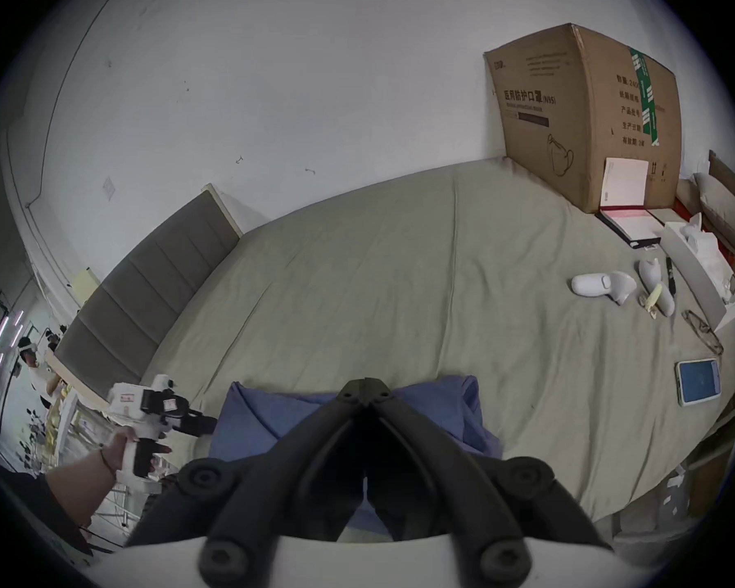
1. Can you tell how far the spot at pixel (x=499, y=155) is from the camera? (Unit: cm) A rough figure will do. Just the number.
84
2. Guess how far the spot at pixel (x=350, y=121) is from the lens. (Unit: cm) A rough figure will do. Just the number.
82
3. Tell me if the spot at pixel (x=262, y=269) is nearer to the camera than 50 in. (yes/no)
yes
